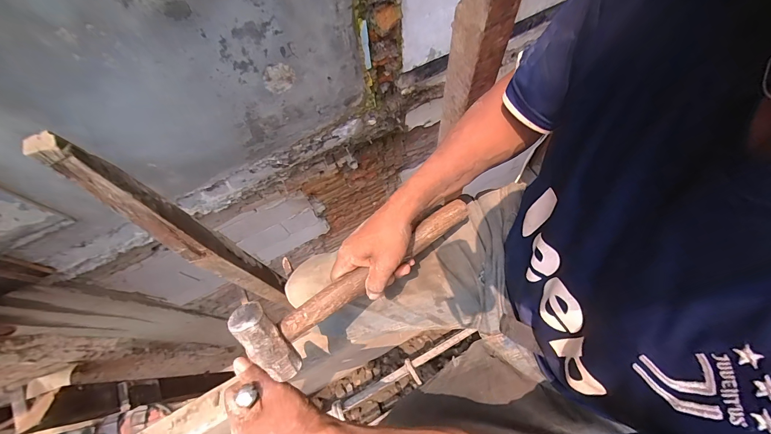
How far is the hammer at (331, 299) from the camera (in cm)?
40.6
